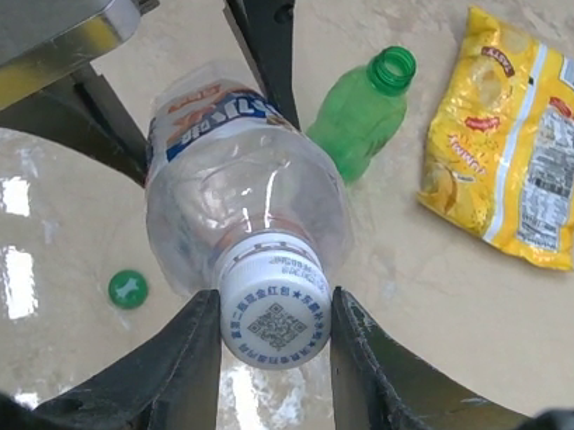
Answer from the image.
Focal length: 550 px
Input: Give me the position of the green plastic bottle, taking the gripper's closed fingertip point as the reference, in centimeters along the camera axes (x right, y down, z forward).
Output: (6.0, -10.8, 24.1)
